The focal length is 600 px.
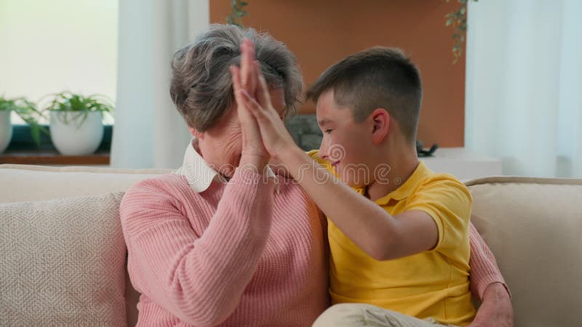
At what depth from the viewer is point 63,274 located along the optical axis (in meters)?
1.40

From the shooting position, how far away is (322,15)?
3484 mm

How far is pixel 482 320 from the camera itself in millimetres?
1324

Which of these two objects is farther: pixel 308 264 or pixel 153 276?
pixel 308 264

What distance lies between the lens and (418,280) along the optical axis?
1.35 m

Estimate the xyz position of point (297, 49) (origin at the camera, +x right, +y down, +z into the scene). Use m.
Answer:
(0.04, -0.66, 3.48)

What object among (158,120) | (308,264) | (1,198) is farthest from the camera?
(158,120)

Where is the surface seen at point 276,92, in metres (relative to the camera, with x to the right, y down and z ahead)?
(-0.04, -0.17, 1.41)

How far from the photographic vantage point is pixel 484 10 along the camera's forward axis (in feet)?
11.5

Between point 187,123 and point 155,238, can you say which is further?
point 187,123

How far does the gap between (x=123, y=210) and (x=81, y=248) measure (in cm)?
20

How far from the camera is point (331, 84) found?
152 cm

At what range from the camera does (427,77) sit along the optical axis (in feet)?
11.7

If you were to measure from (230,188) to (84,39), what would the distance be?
2.73m

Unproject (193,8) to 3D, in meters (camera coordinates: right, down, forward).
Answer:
(-0.51, -0.81, 3.13)

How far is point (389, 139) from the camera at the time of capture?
146 cm

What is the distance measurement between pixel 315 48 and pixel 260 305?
7.93ft

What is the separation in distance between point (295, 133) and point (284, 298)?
1.99m

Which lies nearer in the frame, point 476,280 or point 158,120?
point 476,280

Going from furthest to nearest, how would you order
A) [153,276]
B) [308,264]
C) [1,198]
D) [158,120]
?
[158,120] → [1,198] → [308,264] → [153,276]

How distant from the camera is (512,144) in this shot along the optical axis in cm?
355

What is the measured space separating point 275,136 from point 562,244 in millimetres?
926

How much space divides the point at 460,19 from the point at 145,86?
1757 mm
